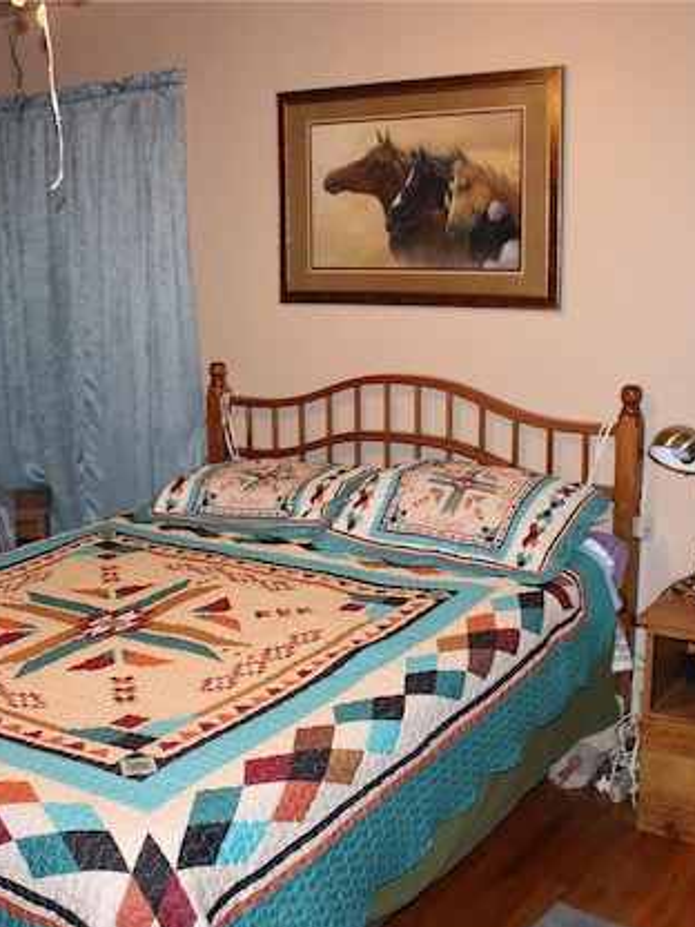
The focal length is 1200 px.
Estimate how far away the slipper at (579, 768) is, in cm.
335.9
